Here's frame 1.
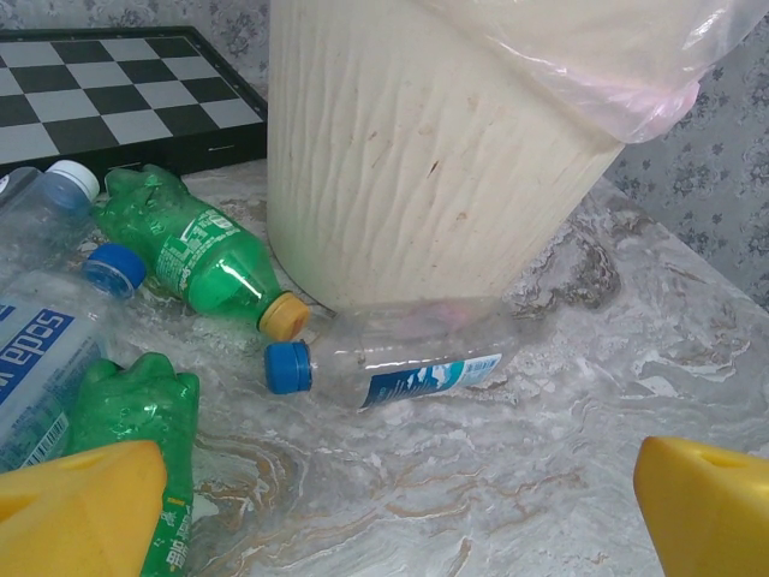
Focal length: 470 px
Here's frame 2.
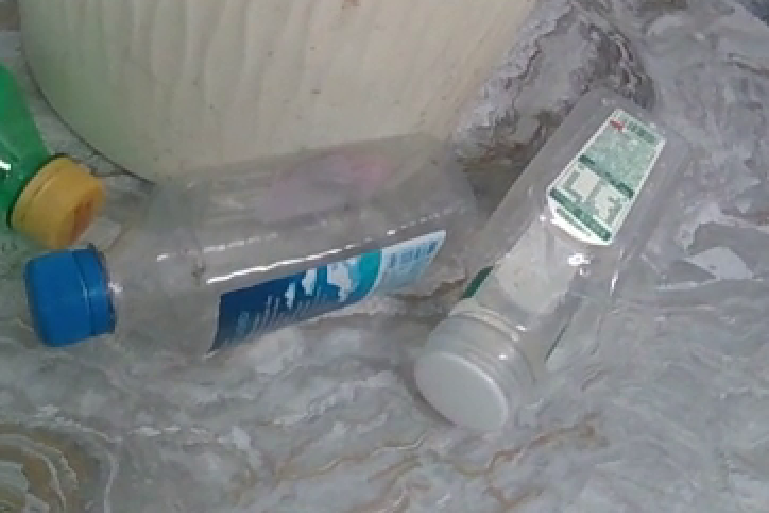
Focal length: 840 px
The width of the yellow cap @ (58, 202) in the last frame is 1.0 in.
